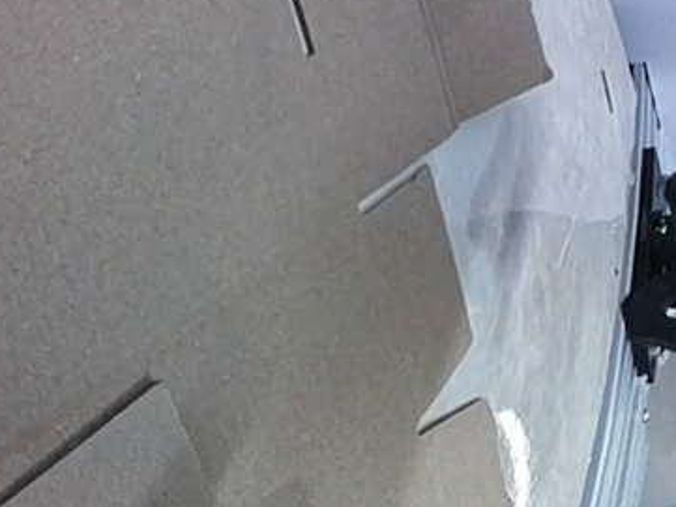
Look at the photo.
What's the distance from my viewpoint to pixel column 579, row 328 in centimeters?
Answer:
29.6 cm
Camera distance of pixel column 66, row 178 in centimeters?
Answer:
8.7 cm
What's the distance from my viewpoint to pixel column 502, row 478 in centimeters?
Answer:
21.3 cm
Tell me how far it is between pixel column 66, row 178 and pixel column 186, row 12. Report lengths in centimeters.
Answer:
3.9 cm
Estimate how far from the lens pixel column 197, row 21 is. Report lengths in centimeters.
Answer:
10.9 cm
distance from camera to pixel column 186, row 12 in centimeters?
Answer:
10.7 cm
